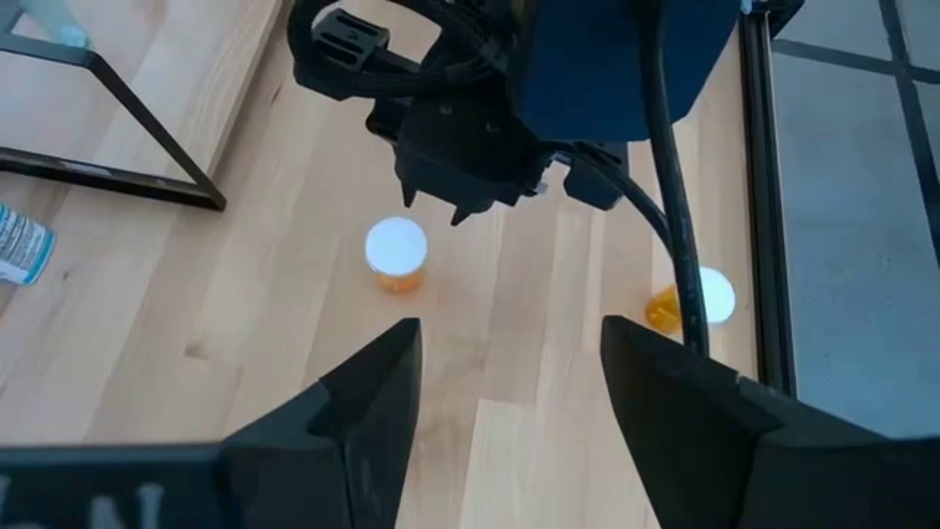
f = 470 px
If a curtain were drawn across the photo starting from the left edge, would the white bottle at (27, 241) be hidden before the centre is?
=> yes
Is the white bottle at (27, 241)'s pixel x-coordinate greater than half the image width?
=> no
